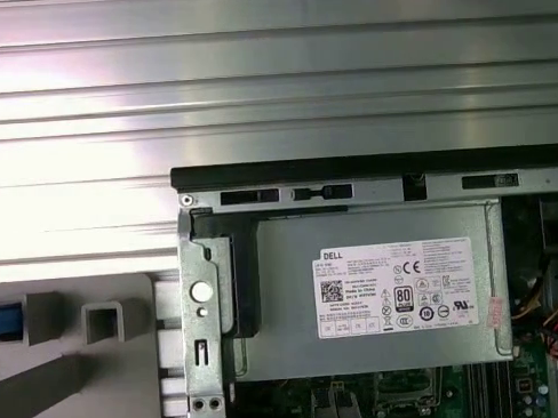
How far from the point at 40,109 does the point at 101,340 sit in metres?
0.201

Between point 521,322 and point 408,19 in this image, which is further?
point 408,19

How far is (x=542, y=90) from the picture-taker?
1.249 feet

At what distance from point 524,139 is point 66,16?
1.327 feet

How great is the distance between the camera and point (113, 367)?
36.3 cm

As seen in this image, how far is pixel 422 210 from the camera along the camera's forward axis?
214mm

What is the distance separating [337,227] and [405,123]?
0.202 metres

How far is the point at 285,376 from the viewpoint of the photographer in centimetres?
20.9

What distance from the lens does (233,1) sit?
40.0 cm

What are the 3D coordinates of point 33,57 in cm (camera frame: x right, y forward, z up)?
(-20.7, 40.2, 12.8)

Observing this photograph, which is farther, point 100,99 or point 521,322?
point 100,99

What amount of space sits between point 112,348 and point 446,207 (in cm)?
28.6

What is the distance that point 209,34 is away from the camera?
39.8 centimetres

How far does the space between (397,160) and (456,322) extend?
8.2 cm

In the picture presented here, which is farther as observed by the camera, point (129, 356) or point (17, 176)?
point (17, 176)

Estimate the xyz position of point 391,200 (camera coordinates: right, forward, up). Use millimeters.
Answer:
(52, 207, 4)

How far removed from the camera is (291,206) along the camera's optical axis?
0.683 ft

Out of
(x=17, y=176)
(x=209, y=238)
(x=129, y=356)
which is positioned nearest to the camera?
(x=209, y=238)

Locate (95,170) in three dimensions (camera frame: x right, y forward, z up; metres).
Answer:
(-0.152, 0.388, 0.031)

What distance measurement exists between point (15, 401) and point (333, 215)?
22.7cm

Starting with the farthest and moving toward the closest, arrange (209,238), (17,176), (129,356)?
1. (17,176)
2. (129,356)
3. (209,238)

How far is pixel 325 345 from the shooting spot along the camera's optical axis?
210mm

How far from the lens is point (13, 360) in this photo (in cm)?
36.3
